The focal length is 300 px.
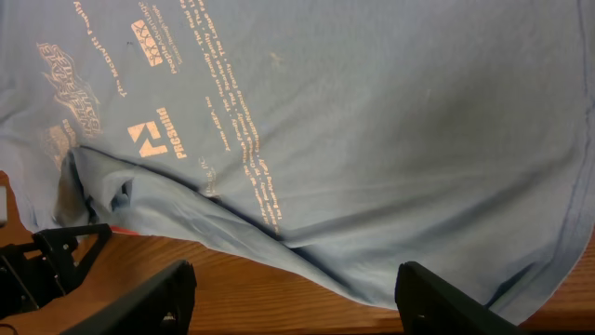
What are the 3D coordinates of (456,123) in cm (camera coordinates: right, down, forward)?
(11.8, -3.1, 21.9)

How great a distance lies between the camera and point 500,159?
8.58 inches

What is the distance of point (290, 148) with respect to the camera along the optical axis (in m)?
0.276

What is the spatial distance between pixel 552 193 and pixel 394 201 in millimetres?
110

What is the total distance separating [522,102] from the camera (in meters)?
0.200

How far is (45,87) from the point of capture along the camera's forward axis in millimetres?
360

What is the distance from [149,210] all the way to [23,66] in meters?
0.228

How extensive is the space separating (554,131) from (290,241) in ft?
0.783

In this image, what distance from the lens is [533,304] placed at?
24.6cm

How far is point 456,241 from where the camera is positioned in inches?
10.04

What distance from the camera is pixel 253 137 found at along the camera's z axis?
28.5 cm

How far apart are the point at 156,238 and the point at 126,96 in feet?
0.627

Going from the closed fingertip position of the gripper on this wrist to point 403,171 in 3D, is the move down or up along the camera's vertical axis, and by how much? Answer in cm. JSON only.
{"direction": "up", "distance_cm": 3.0}

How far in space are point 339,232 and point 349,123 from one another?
0.109 metres

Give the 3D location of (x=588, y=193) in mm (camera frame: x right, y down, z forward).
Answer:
(202, 19, 207)

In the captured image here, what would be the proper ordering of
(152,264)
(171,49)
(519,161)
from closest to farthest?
(519,161)
(171,49)
(152,264)

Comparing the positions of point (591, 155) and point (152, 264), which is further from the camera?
point (152, 264)

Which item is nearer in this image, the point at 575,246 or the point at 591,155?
the point at 591,155

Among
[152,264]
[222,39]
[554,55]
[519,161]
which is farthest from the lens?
[152,264]

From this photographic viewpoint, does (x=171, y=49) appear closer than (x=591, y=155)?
No

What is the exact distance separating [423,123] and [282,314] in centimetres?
28.3

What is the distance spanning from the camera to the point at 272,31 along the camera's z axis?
0.785 feet

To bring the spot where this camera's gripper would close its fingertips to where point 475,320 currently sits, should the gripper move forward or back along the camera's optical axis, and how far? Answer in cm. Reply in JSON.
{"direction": "back", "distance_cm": 3.6}

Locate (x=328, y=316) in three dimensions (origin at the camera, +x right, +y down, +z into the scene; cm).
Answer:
(3.9, 17.3, 34.5)

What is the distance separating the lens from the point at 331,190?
279 millimetres

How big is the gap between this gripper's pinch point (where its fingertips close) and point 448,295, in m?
0.044

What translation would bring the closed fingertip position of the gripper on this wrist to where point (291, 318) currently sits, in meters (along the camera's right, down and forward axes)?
(-0.004, 0.152, 0.274)
